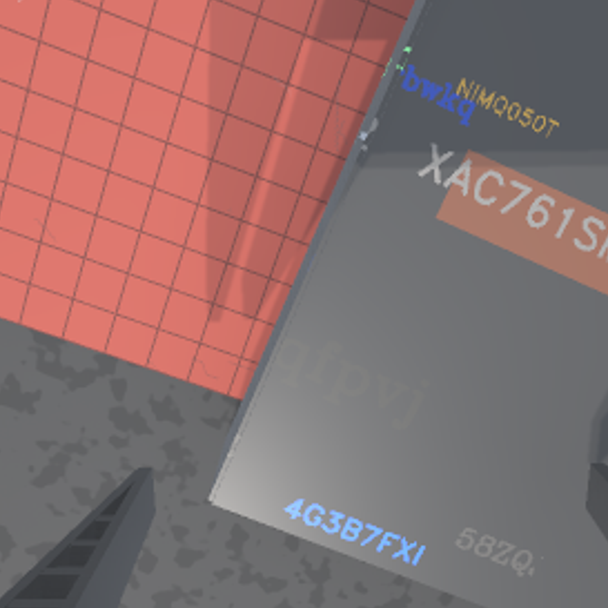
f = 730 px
(1) Q: distance between the surface at (x=141, y=25) and the surface at (x=36, y=123)? Tell me briefly.
Solution: Looks like 3.2 cm.
(2) Q: distance between the surface at (x=571, y=206) and the surface at (x=295, y=415)? Tell me briefly.
Solution: Looks like 6.8 cm.
(3) Q: distance between the surface at (x=18, y=1) and the surface at (x=123, y=335)? Tell me briefly.
Solution: Looks like 7.6 cm.
